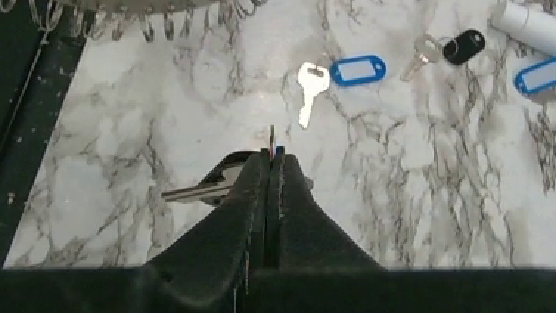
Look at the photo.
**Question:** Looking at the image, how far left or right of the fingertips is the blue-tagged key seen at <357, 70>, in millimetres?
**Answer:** 56 millimetres right.

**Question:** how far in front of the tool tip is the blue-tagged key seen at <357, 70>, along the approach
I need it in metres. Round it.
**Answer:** About 0.23 metres.

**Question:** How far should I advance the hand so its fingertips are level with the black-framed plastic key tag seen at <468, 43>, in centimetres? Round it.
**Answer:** About 27 centimetres.

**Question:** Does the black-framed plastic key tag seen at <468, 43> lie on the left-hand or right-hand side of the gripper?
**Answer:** Right.

